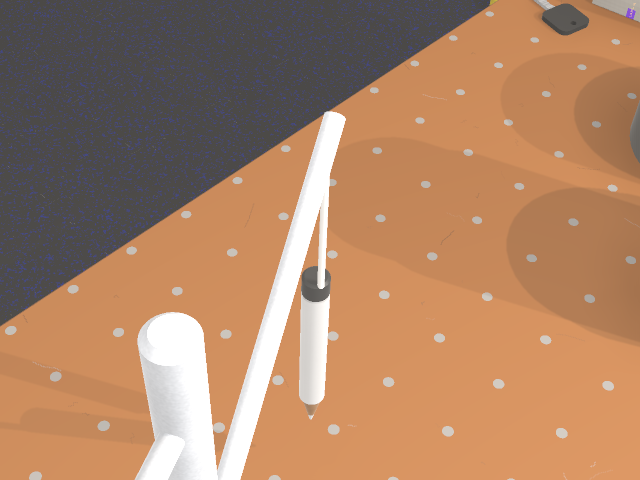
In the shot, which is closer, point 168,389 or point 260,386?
point 168,389

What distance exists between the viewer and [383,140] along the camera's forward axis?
583 mm

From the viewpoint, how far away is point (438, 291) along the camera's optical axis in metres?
0.51

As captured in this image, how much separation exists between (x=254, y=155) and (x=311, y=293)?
4.034 ft

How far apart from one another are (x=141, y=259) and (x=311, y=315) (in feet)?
0.58

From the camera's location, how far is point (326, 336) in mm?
384

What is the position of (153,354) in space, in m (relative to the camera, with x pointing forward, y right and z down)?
(0.193, -0.031, 0.021)

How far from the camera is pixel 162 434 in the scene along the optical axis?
0.21m

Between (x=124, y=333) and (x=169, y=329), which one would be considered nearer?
(x=169, y=329)

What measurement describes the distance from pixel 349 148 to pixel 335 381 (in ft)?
0.51

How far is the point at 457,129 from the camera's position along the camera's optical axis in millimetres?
591

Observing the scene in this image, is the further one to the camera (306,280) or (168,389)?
(306,280)

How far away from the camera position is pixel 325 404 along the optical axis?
0.47 meters

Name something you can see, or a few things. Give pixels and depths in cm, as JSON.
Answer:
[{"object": "pen", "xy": [313, 338], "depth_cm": 38.0}]

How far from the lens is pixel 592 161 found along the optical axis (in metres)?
0.58

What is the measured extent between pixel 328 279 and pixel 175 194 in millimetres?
1182

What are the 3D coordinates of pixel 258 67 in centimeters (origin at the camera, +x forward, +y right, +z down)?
(171.3, -10.1, -28.4)

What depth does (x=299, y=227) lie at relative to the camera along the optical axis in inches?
11.69
